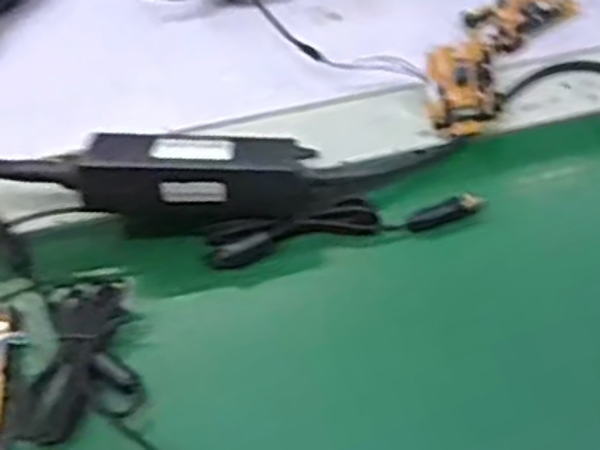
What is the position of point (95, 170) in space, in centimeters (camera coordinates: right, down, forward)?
(-10.3, -2.7, 50.0)

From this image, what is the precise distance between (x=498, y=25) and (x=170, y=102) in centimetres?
22.7

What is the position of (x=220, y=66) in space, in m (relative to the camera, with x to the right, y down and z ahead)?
(-0.048, -0.105, 0.628)

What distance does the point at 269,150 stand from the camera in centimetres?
52.2

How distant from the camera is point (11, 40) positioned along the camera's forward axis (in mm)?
641

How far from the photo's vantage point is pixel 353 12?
0.626 meters

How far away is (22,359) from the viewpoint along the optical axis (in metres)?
0.506

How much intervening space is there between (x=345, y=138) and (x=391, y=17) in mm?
114

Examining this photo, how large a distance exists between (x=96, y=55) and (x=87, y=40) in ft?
0.041

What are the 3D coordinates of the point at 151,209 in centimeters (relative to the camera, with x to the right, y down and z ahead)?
(-7.6, -0.6, 50.2)

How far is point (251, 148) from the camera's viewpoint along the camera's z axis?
52.1 cm

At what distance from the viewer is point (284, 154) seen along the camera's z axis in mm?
517

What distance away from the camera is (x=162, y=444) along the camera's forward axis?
1.478 feet

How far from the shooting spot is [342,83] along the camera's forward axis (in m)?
0.597

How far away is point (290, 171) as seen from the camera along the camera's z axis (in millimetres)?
507
